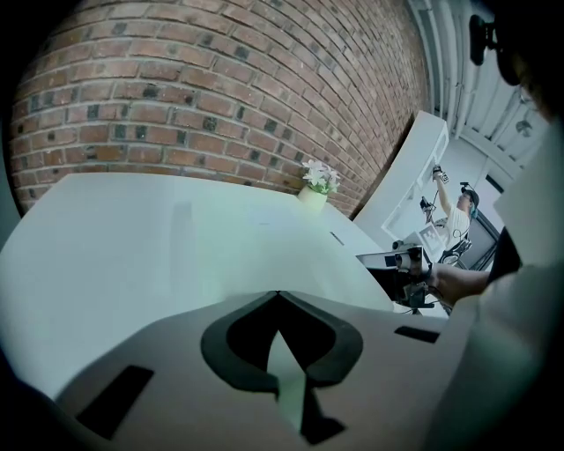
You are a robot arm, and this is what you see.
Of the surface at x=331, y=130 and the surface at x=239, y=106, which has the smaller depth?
the surface at x=239, y=106

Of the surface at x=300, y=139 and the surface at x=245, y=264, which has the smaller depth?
the surface at x=245, y=264

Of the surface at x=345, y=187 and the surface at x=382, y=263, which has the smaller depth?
the surface at x=382, y=263

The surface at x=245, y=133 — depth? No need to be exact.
374 millimeters

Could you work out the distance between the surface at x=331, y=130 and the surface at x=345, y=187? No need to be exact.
467 millimeters

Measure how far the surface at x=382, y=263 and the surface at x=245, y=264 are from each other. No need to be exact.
233 millimeters

